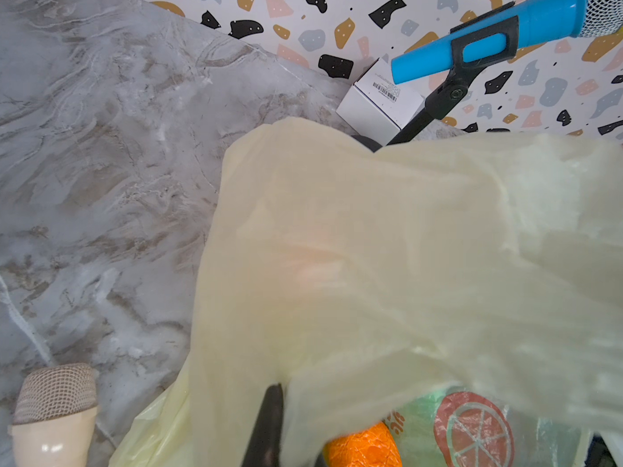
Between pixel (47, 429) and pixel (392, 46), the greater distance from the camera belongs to pixel (392, 46).
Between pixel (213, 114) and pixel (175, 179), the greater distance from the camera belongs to pixel (213, 114).
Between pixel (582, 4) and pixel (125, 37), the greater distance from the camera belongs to pixel (125, 37).
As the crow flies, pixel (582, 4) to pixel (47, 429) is 44.4 cm.
